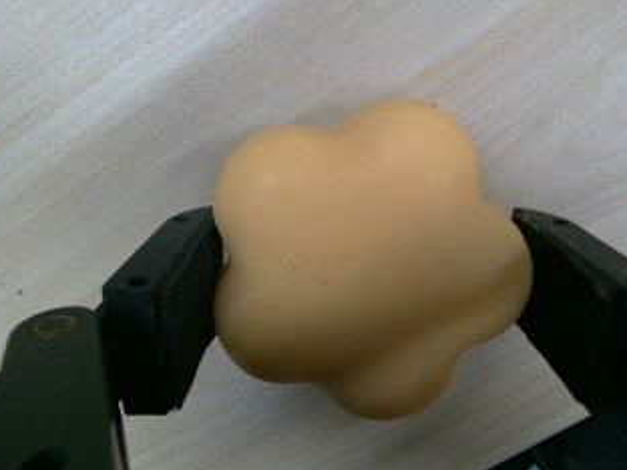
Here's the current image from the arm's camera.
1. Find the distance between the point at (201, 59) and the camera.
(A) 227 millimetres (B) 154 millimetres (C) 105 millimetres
C
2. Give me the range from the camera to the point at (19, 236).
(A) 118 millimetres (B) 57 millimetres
A
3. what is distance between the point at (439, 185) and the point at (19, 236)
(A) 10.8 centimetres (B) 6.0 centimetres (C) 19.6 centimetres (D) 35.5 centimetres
A
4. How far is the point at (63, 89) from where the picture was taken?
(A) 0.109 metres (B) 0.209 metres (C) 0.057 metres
A
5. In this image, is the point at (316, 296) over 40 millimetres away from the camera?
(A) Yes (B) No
A
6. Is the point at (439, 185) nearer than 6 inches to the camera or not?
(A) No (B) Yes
B
